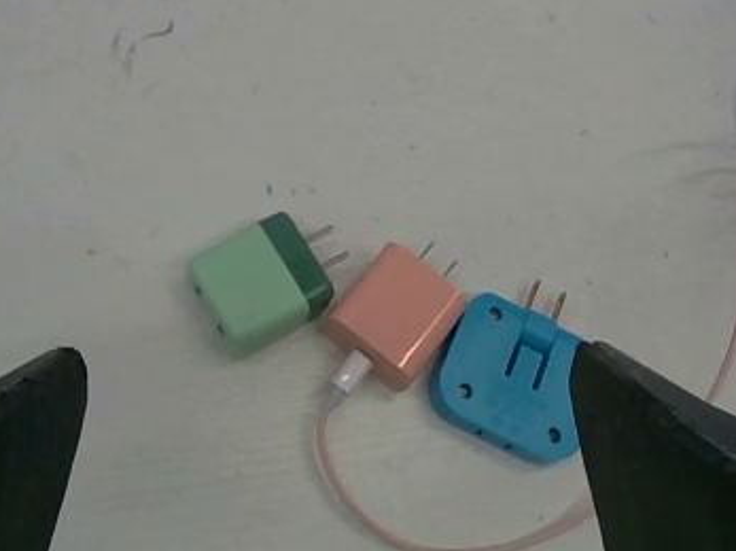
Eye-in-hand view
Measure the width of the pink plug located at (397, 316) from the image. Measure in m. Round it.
0.04 m.
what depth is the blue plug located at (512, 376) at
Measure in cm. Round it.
33 cm.
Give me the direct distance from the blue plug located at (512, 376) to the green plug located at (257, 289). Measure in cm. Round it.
11 cm.
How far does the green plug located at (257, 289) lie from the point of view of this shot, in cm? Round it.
31 cm.
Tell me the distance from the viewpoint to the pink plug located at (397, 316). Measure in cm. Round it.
32 cm.
